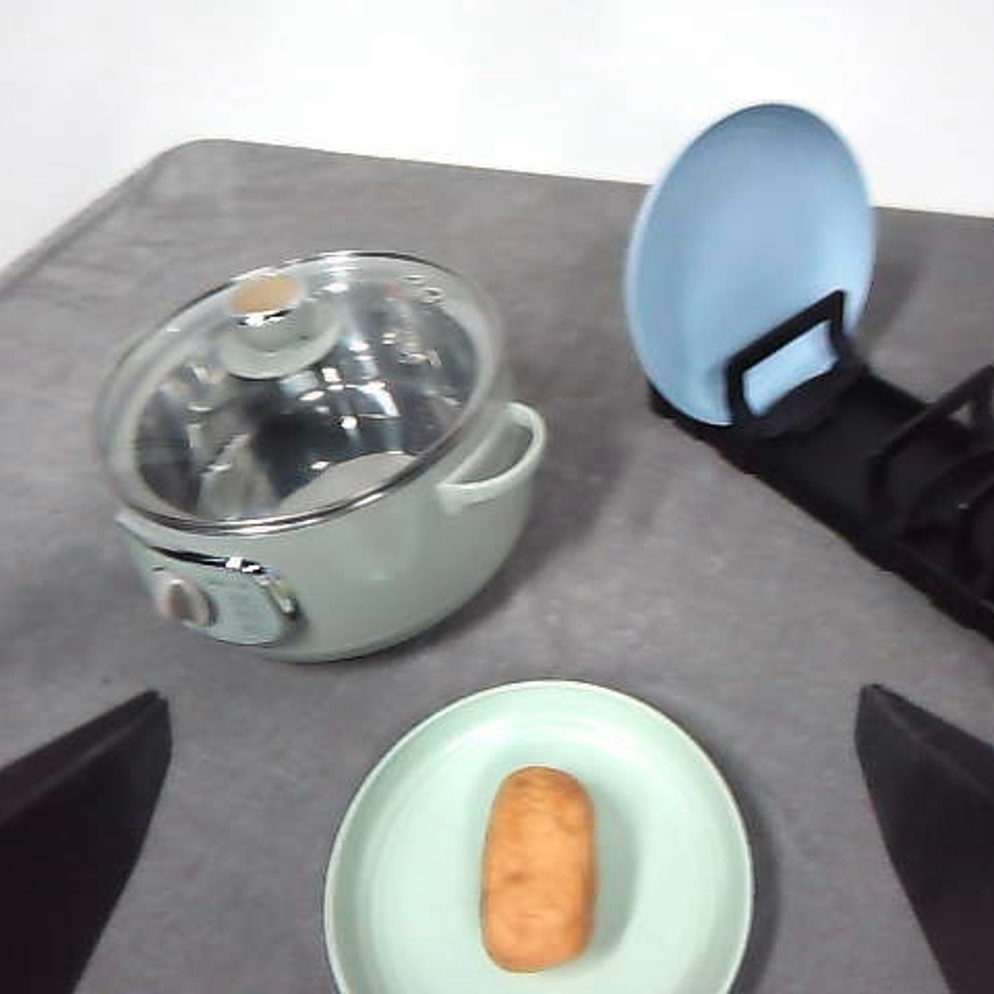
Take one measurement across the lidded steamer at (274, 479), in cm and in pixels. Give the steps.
Actual span ≈ 22.9 cm
Opposite edges: (128, 550), (504, 370)
Span in the image = √((504 - 128)² + (550 - 370)²) = 417 px
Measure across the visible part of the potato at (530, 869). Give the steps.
Actual span ≈ 5.1 cm
Opposite edges: (481, 869), (595, 869)
Span in the image = 595 - 481 = 114 px
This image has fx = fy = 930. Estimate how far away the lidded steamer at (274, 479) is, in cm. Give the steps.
Distance = focal length × actual span / span in the image = 930 × 22.9 / 417 = 51.1 cm
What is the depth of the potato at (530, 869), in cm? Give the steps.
Distance = focal length × actual span / span in the image = 930 × 5.1 / 114 = 41.6 cm
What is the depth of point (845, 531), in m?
0.571
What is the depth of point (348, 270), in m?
0.608
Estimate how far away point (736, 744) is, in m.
0.496
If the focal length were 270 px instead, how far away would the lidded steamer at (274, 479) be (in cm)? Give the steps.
Distance = focal length × actual span / span in the image = 270 × 22.9 / 417 = 14.8 cm
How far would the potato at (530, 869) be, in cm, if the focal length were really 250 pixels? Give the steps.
Distance = focal length × actual span / span in the image = 250 × 5.1 / 114 = 11.2 cm
